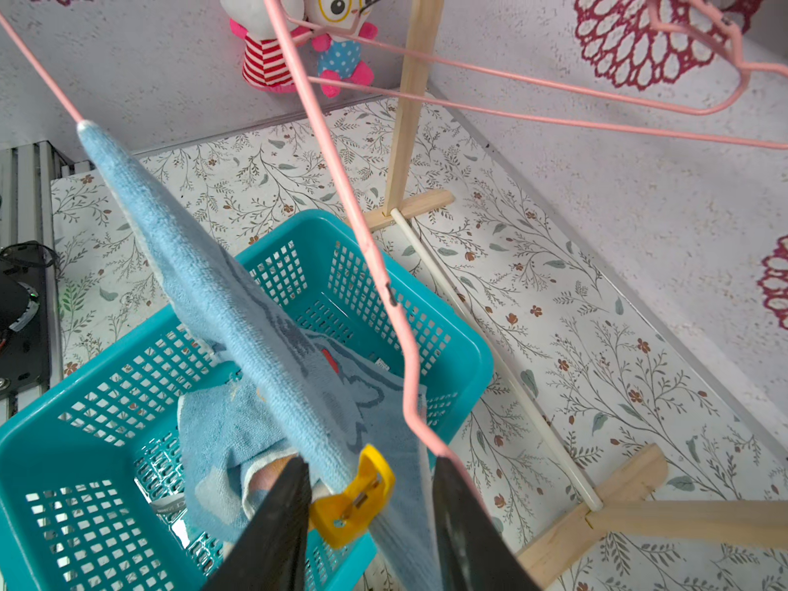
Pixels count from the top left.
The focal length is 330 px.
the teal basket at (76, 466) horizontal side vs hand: Left.
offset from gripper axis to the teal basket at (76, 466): 25.8 cm to the left and 17.0 cm down.
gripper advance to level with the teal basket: 12.9 cm.
